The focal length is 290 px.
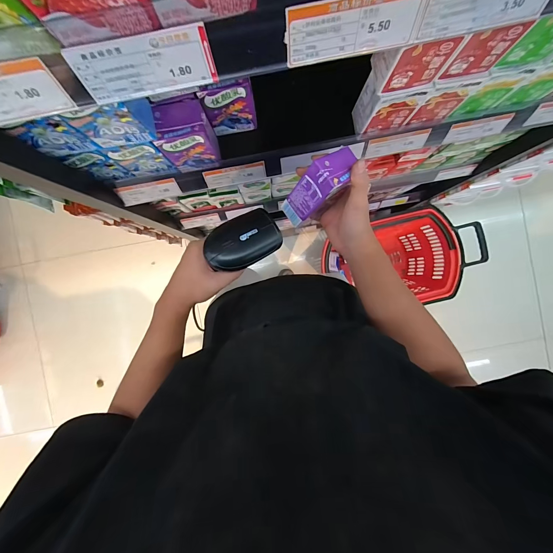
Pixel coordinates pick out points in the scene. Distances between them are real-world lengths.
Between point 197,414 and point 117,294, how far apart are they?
162.8cm

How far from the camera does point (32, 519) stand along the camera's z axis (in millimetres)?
203

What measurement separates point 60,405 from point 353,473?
1873mm

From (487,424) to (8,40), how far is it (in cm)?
41.2

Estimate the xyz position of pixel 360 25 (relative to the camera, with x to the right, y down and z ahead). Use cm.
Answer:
(5.9, -17.5, 20.2)

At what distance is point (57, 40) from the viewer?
18.5 centimetres

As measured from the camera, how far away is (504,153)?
25.60 inches

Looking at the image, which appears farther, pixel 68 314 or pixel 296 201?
pixel 68 314

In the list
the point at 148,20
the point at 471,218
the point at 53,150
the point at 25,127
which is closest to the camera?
the point at 148,20

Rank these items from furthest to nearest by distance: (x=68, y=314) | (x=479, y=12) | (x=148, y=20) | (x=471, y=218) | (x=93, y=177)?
(x=471, y=218), (x=68, y=314), (x=93, y=177), (x=479, y=12), (x=148, y=20)

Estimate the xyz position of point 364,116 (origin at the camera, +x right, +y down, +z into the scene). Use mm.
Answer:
(119, -216, 390)

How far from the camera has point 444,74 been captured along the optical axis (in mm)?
324

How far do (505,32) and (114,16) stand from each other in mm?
339

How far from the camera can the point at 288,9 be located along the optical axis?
187 millimetres

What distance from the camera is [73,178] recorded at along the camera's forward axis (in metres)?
0.392

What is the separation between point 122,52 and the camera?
193 millimetres

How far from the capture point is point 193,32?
18.8cm

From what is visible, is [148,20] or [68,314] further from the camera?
[68,314]

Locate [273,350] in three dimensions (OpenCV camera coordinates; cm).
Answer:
(-0.4, 8.3, 32.3)

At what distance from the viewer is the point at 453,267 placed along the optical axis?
3.439 feet

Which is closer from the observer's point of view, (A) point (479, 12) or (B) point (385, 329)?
(A) point (479, 12)

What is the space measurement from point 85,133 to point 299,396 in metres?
0.339

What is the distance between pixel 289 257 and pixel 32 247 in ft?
4.254
